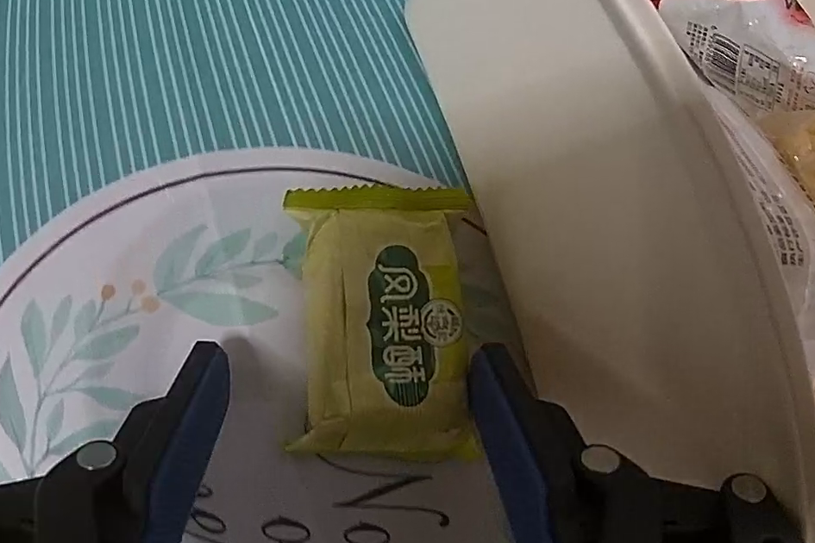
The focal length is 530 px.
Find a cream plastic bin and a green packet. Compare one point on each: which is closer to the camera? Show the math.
Cream plastic bin: at (637, 261), depth ≈ 8.9 cm
Green packet: at (383, 289), depth ≈ 12.3 cm
Comparison: 8.9 < 12.3
Closer to the camera: cream plastic bin
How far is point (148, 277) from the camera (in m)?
0.13
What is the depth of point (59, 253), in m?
0.13
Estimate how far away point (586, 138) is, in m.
0.10
